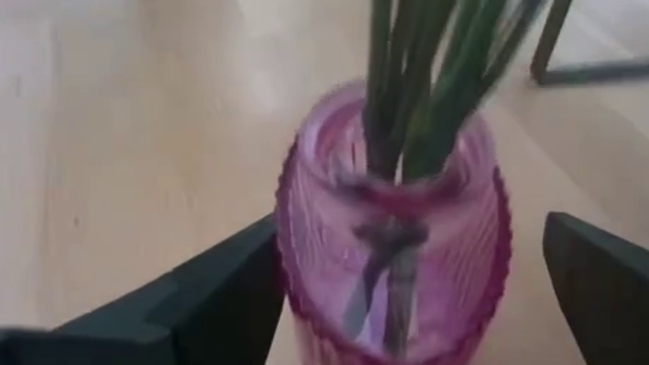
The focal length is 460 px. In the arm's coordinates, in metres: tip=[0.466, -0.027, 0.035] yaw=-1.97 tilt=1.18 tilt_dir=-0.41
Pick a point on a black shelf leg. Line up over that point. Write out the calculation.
Black shelf leg: pixel (564, 3)
Going straight down, the gripper lands at: (427, 236)
Offset right in the picture ≈ 0.070 m
Offset up in the picture ≈ 0.125 m
Picture right, in the arm's axes = (cos(yaw), sin(yaw)) = (cos(-1.97), sin(-1.97)) = (-0.389, -0.921)
Picture up, in the arm's axes = (-sin(yaw), cos(yaw)) = (0.921, -0.389)
Move = offset right × picture right + offset up × picture up = 0.070 × (-0.389, -0.921) + 0.125 × (0.921, -0.389) = (0.088, -0.113) m
New position = tip + move = (0.466, -0.027) + (0.088, -0.113) = (0.554, -0.140) m
Length of the move = √(0.088² + (-0.113)²) = 0.143 m
Lined up already (within 0.02 m)? 0.143 ≥ 0.02, so no
